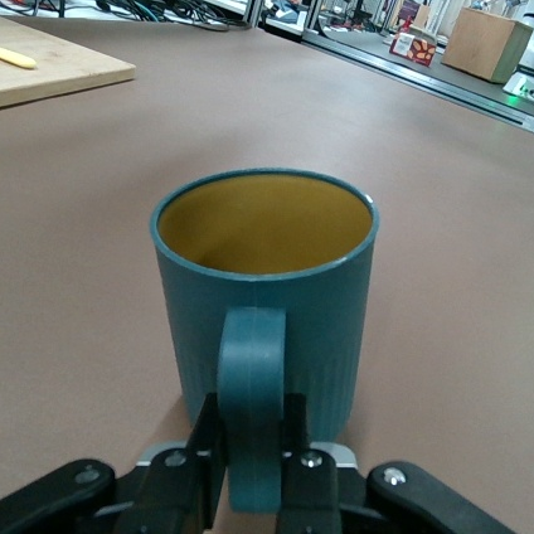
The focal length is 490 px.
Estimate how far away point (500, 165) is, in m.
0.86
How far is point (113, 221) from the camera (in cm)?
32.4
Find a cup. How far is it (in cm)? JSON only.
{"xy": [265, 249], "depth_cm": 21.9}
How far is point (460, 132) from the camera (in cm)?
101.7
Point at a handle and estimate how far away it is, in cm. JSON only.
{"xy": [253, 335], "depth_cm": 13.9}
